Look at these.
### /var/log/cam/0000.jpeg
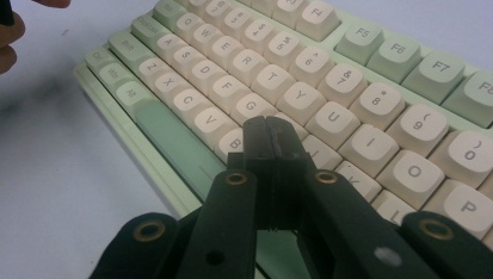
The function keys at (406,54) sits 12 cm from the camera.
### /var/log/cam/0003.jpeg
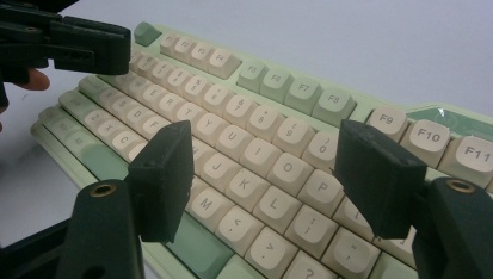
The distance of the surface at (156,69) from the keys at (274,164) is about 12 cm.
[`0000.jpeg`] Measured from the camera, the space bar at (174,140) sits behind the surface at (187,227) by 6 cm.
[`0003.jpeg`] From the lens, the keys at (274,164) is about 13 cm away.
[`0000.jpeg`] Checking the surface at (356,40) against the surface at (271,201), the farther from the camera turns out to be the surface at (356,40).
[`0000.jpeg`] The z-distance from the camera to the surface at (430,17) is 18 cm.
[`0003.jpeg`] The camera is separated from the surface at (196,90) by 17 cm.
